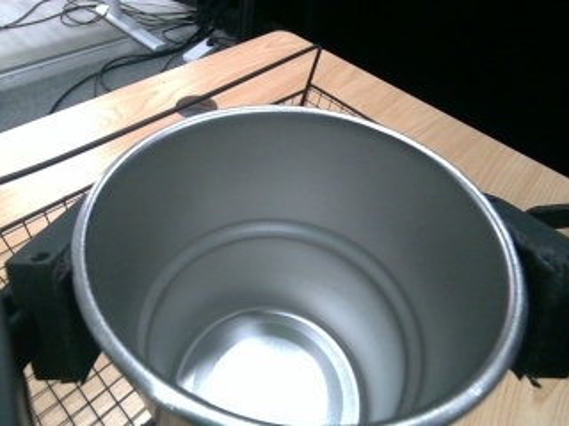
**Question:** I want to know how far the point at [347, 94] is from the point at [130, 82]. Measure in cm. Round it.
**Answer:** 134 cm

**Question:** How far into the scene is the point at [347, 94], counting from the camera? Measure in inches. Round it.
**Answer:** 20 in

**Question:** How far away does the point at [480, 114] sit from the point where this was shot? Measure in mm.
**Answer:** 1050 mm

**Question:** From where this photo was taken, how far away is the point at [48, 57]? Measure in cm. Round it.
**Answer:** 161 cm

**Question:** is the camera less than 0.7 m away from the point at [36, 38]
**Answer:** no

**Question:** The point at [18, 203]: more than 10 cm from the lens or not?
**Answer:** yes

